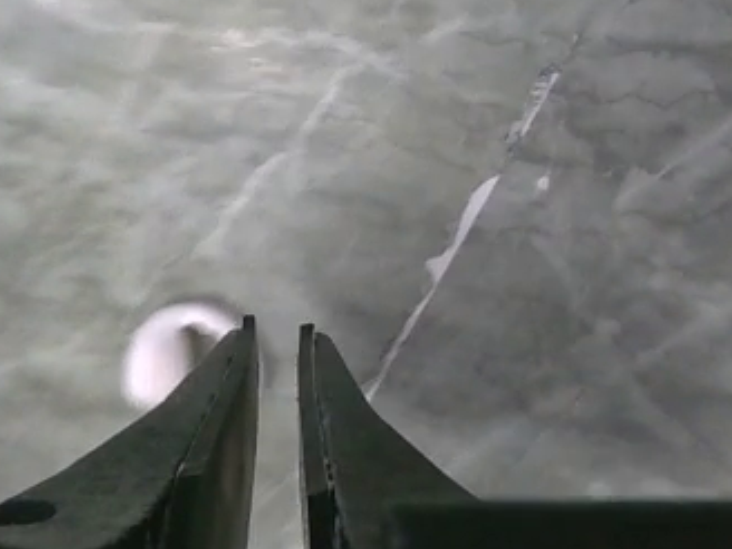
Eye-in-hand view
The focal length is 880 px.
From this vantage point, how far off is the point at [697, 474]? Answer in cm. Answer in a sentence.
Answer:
The camera is 18.1 cm from the point at [697, 474].
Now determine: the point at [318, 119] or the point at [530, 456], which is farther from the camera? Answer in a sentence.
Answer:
The point at [530, 456] is deeper.
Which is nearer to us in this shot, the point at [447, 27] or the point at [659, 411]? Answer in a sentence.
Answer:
The point at [447, 27] is the nearer one.
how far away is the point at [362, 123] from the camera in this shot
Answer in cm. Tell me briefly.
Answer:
Looks like 15.8 cm.
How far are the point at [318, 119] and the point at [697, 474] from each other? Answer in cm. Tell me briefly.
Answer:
~10.3 cm
